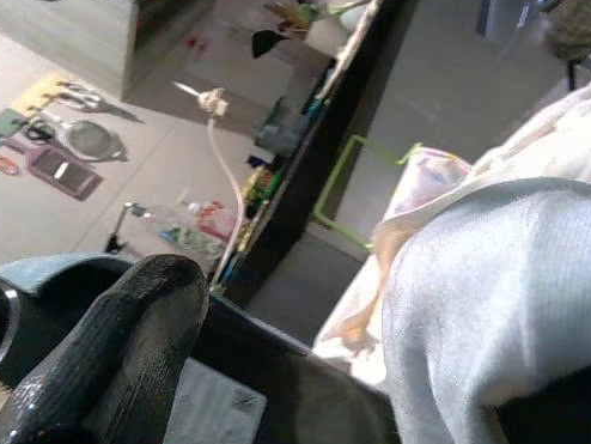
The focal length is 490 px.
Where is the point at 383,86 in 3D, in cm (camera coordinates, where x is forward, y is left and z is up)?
(83.5, -14.9, 22.8)

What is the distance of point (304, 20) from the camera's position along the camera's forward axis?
1.479 meters

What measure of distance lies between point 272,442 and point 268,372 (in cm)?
3.9

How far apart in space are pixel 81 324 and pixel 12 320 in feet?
0.609

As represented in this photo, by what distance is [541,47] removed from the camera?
1140mm

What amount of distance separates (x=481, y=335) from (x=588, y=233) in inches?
0.76

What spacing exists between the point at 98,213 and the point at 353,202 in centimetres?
70.6

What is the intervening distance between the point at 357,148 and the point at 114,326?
0.681m

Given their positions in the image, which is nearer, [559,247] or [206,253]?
[559,247]

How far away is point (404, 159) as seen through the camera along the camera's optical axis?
74.2 cm

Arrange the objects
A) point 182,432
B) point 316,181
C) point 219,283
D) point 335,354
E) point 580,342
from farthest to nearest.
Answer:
point 219,283, point 316,181, point 335,354, point 182,432, point 580,342

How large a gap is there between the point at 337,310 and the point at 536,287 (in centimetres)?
35.0

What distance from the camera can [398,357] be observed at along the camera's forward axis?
9.5 cm

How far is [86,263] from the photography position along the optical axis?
24.6 centimetres

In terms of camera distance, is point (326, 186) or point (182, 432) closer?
point (182, 432)

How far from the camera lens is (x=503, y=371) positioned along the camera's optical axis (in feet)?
0.210

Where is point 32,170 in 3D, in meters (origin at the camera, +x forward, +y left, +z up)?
(1.123, 0.610, 0.118)

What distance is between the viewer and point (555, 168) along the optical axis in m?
0.260

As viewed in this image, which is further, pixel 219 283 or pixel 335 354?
pixel 219 283

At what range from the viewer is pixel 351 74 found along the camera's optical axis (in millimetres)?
820

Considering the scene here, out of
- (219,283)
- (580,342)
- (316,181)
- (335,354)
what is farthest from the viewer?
(219,283)

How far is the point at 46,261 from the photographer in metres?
0.242

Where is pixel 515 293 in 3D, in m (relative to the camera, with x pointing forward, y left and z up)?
(0.064, -0.029, -0.010)
